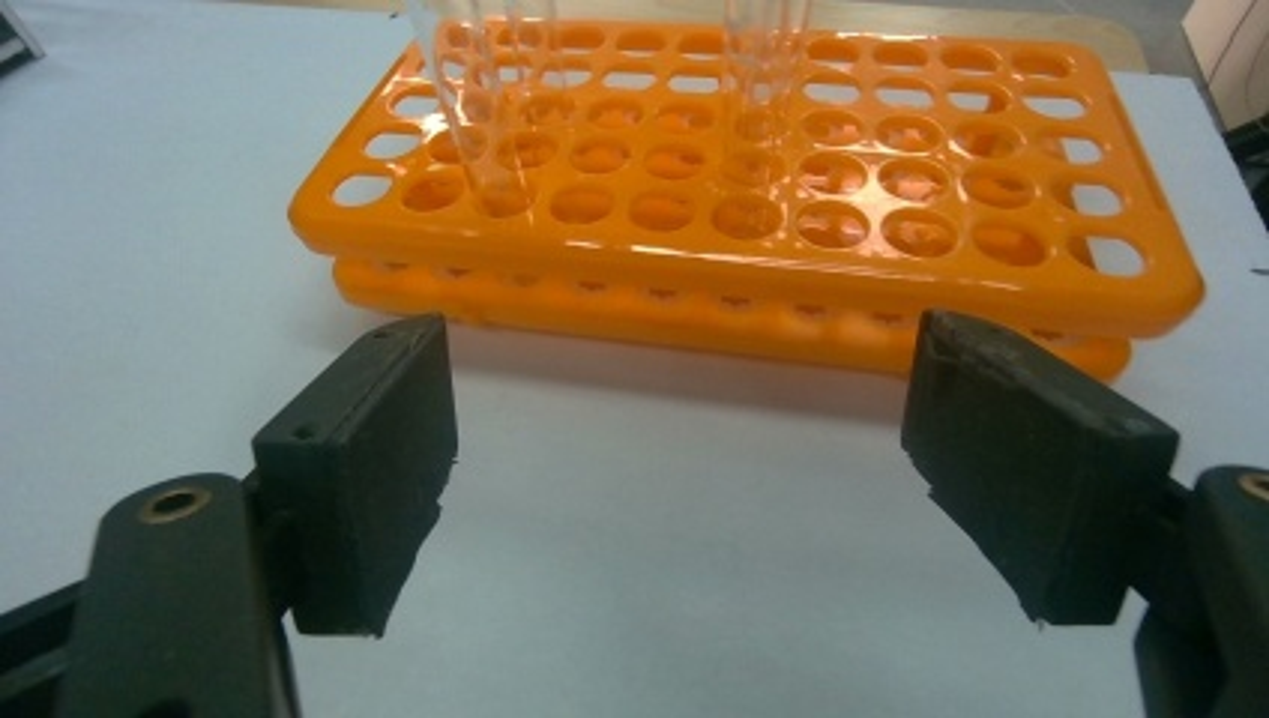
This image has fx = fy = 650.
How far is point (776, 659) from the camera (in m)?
0.153
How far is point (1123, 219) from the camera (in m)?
0.168
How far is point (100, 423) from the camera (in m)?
0.204
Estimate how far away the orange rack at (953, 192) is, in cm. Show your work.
Real size ~ 24.1 cm
Opposite edges: (311, 172), (1172, 217)
Apparent size = sqrt((1172 - 311)**2 + (217 - 172)**2) = 862 px
Depth = focal length * real size / apparent size = 650 * 24.1 / 862 = 18.2 cm
